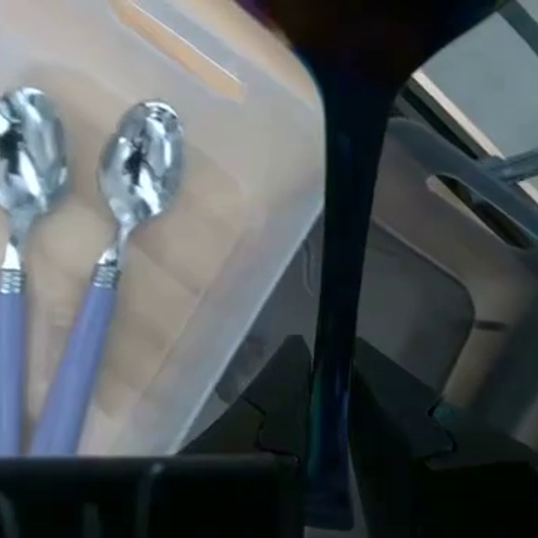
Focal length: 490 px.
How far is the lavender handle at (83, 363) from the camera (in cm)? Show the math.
True size ≈ 1.5 cm
Opposite edges: (63, 357), (97, 368)
Apparent size = sqrt((97 - 63)^2 + (368 - 357)^2) = 36 px
Depth = focal length * true size / apparent size = 490 * 1.5 / 36 = 20.4 cm
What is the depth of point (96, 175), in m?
0.221
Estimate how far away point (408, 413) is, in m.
0.070
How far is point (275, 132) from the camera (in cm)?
25.0
